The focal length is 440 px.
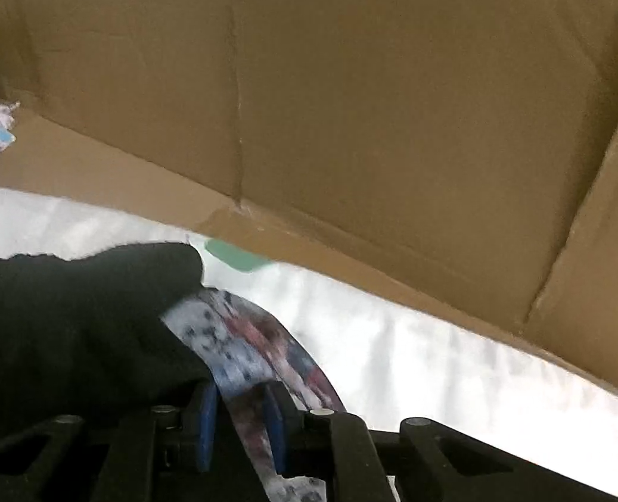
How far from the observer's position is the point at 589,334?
20.8cm

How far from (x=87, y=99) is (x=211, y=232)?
0.21 metres

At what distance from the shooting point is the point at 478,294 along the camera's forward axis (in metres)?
0.24

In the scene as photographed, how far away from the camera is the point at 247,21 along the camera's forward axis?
9.10 inches

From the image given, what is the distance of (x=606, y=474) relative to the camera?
159 mm

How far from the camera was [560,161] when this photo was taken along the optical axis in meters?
0.17

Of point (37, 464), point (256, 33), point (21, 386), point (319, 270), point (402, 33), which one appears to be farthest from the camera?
point (319, 270)

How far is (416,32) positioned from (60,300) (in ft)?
0.67

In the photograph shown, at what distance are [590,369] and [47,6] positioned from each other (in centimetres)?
51.5

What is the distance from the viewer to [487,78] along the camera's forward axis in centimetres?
17.6

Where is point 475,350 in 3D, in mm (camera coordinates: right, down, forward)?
(87, 49, 214)

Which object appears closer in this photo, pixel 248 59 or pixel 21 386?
pixel 21 386

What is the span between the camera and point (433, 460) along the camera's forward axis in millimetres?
72

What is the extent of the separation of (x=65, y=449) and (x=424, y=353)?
179 millimetres

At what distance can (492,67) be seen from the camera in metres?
0.17

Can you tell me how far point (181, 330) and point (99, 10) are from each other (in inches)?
11.08

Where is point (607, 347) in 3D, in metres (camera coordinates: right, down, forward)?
(0.169, 0.049, 0.203)

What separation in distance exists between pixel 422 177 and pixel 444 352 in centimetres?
8.9

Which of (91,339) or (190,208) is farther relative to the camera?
(190,208)

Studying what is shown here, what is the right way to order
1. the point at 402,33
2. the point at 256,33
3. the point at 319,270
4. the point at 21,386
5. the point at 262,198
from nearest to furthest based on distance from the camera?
the point at 21,386 < the point at 402,33 < the point at 256,33 < the point at 319,270 < the point at 262,198

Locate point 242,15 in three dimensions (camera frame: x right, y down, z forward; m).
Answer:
(-0.034, -0.137, 0.230)

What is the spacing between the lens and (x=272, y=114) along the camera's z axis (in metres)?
0.26

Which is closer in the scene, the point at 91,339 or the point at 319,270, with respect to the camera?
the point at 91,339
